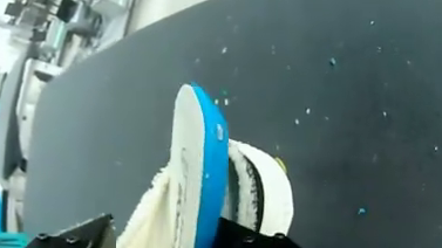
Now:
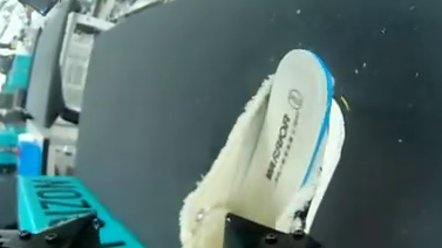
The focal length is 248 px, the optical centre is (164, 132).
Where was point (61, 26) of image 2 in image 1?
[19, 73]
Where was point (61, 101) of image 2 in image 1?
[19, 151]
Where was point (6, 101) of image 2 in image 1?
out of view
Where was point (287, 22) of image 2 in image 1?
[211, 66]
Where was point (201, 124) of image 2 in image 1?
[121, 191]
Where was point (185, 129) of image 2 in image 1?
[108, 195]
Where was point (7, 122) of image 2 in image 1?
out of view
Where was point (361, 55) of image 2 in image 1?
[304, 98]
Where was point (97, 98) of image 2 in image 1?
[39, 154]
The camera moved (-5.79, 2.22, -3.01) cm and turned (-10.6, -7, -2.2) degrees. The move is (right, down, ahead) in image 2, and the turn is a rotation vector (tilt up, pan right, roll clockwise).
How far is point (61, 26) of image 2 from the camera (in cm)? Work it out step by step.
In image 1: (19, 73)
Lens distortion: too large to triangulate
Depth: about 111.4 cm
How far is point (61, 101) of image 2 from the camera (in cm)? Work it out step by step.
In image 1: (19, 151)
Lens distortion: too large to triangulate
Depth: about 115.0 cm
